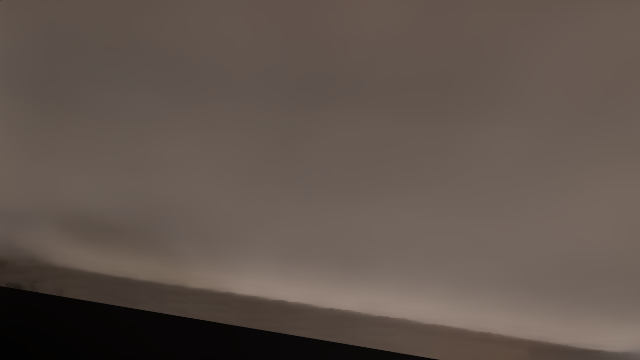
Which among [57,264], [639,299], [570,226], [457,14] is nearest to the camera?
[457,14]

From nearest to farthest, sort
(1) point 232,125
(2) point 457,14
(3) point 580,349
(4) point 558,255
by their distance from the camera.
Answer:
(2) point 457,14 → (1) point 232,125 → (4) point 558,255 → (3) point 580,349

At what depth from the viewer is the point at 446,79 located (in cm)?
10.3

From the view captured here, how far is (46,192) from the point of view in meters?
0.234

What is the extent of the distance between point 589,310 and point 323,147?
1.127 feet

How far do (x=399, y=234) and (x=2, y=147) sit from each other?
0.999 feet

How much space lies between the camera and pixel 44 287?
66.9cm

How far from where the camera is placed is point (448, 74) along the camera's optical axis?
10.1cm

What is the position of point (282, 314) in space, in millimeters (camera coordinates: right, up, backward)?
(-74, -266, -502)

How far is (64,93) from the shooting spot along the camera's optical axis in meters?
0.138

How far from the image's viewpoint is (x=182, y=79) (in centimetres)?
12.0

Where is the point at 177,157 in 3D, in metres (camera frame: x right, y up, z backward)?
(-0.093, 0.015, -0.167)

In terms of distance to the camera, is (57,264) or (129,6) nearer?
(129,6)

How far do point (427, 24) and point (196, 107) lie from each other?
0.112 meters

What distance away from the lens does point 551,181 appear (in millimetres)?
137

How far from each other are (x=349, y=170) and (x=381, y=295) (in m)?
0.239

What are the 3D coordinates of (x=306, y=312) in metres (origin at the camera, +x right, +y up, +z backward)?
(-0.024, -0.239, -0.459)

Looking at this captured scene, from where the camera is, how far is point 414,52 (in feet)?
0.317

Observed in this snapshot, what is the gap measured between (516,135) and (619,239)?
0.131m

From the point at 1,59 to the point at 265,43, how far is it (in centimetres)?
13.9

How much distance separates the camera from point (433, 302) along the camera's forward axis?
0.317 m

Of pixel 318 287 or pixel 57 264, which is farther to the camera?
pixel 57 264
